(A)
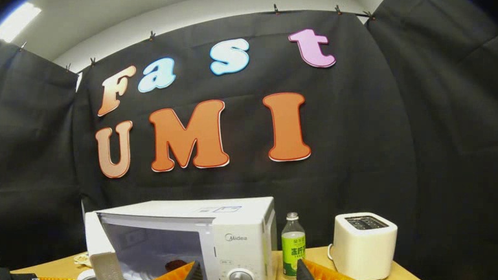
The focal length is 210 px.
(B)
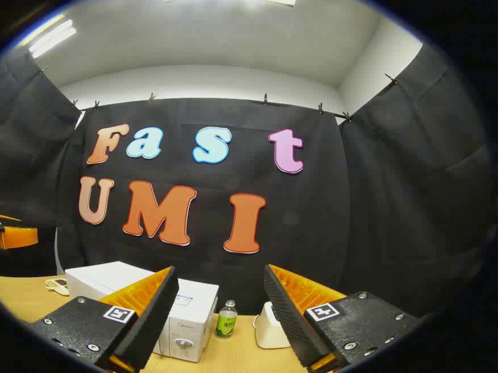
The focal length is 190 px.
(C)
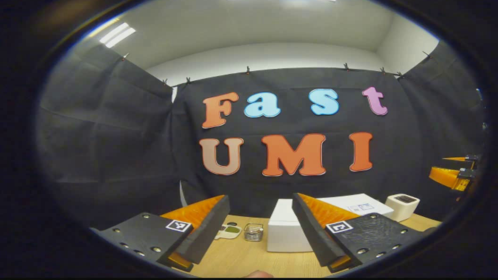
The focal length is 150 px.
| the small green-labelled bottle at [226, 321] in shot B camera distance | 43.4 cm |
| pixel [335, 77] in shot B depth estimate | 161.2 cm |
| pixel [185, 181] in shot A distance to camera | 78.3 cm |
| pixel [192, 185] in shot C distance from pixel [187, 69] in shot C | 157.5 cm |
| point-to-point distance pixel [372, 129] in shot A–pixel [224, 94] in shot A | 61.0 cm |
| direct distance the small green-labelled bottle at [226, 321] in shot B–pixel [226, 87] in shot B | 202.6 cm |
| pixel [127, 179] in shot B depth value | 77.0 cm |
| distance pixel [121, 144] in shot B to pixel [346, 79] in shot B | 238.0 cm |
